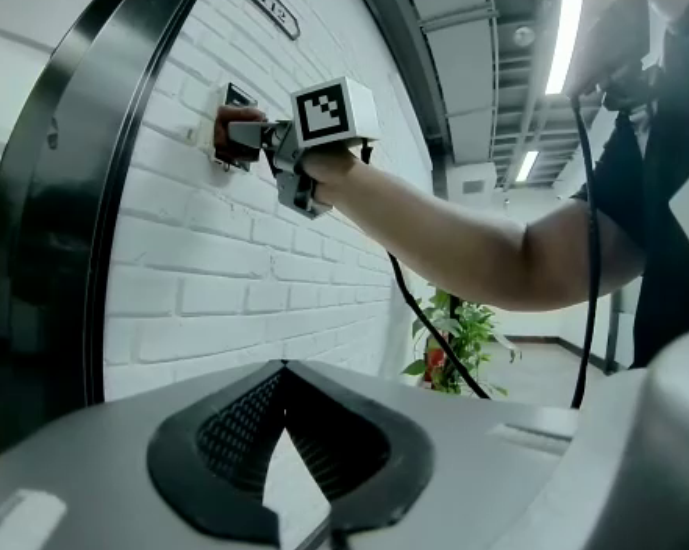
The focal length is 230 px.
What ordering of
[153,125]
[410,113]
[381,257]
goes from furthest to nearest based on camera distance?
[410,113] → [381,257] → [153,125]

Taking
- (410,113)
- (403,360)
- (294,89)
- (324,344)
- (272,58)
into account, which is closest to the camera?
(272,58)

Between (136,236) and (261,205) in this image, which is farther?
(261,205)

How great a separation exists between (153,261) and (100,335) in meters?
0.115

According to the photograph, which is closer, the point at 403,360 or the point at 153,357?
the point at 153,357

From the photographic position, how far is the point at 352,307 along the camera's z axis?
0.839 meters

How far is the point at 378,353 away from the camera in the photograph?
3.854 feet

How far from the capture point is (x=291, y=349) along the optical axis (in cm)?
53.3

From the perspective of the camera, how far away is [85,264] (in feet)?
0.461

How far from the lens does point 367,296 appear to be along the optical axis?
973 millimetres

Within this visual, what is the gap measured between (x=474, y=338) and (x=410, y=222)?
1.208 m

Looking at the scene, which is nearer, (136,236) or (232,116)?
(136,236)

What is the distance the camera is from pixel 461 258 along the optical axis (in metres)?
0.263

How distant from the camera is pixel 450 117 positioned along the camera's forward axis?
2.803 metres

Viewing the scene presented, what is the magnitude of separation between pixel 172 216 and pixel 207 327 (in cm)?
18.0

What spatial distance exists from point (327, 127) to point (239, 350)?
0.381m

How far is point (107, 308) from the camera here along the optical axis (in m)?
0.189

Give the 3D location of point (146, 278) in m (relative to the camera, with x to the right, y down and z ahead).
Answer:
(-0.249, 0.011, 0.233)

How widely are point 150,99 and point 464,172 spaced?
4.843 m

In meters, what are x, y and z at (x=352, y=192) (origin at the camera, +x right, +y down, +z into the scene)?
(0.011, -0.096, 0.270)

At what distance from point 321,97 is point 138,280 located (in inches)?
12.18

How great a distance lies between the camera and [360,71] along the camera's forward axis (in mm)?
949

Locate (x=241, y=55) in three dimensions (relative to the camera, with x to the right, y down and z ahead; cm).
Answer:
(-18.3, -44.5, 32.5)
